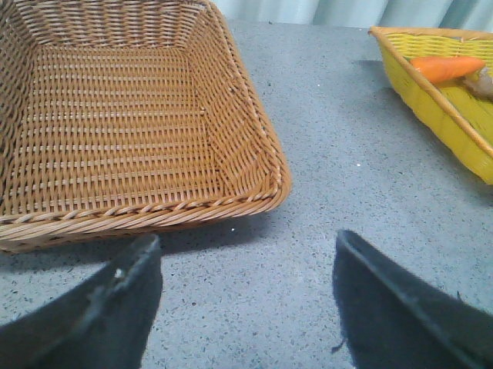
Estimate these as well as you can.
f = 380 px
- Let me know the depth of the yellow basket at (459,118). I need it in centimeters. Just the number.
= 38.7
- Figure out whether the brown basket at (137,130) lies left or right of the hand.
= left
- Tell me whether the yellow basket at (459,118) sits left of the fingers. Yes or no?
= no
